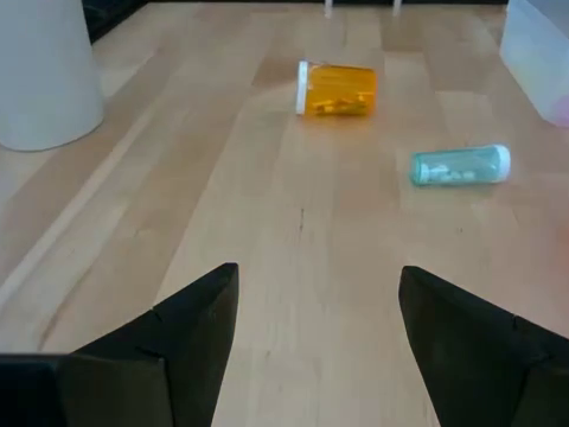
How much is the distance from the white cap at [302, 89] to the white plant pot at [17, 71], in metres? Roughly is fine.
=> Roughly 0.22 m in a straight line.
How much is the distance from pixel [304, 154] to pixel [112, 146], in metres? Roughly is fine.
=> Roughly 0.17 m in a straight line.
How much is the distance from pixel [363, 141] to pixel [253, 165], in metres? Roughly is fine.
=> Roughly 0.10 m in a straight line.
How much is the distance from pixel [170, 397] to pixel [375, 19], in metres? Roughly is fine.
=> Roughly 0.61 m in a straight line.
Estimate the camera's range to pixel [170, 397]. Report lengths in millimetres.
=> Maybe 62 mm.
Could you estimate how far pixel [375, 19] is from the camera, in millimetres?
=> That's 561 mm.
